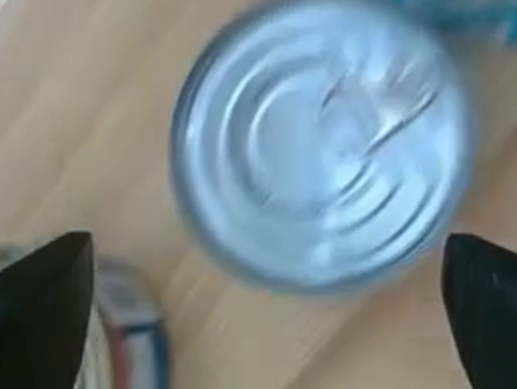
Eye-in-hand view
Q1. Planning a pinch grasp on the silver lid: how wide is it?
[a] 12.5cm [b] 7.9cm
A1. b

